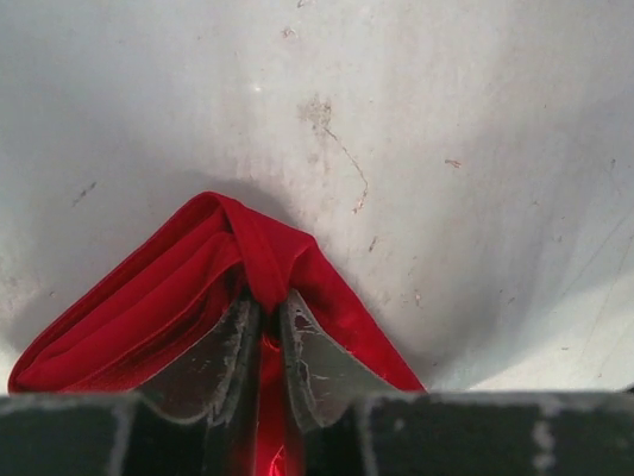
The camera is separated from the napkin at (159, 295) by 13 cm.
The z-distance from the camera to point (290, 1) is 12 cm.
The camera depth at point (457, 180) is 18 cm.
Of point (528, 377) and point (148, 110), the more remote from the camera is point (528, 377).
